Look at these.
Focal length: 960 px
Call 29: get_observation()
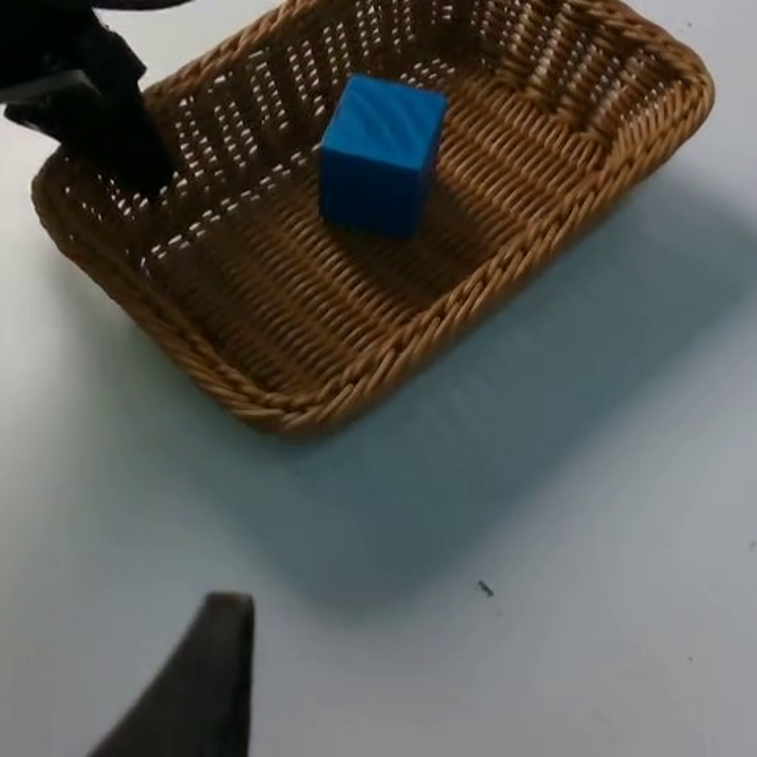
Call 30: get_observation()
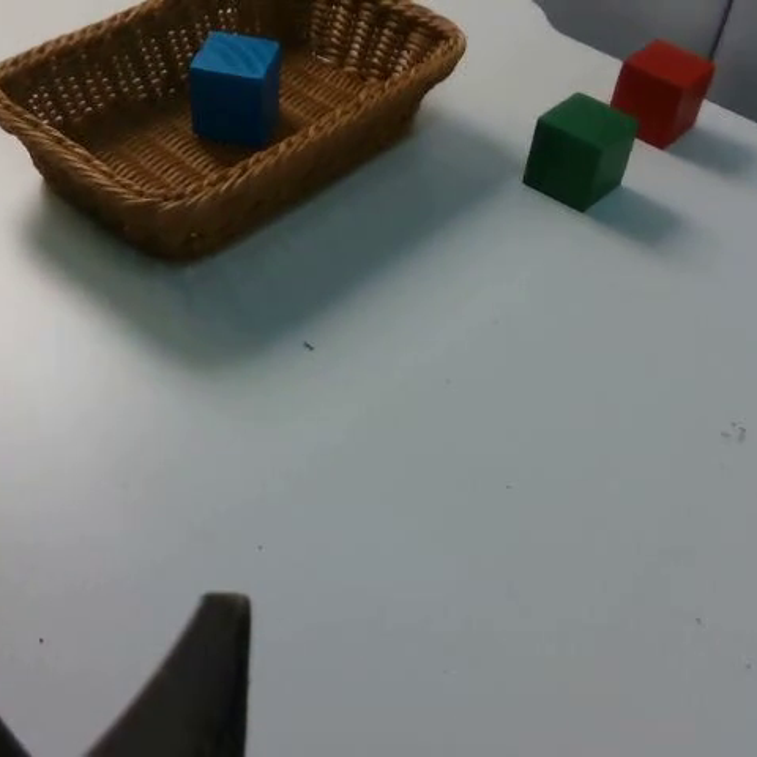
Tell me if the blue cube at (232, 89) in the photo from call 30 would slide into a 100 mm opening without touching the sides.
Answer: Yes.
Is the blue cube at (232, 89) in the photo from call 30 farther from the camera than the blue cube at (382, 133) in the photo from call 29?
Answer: Yes.
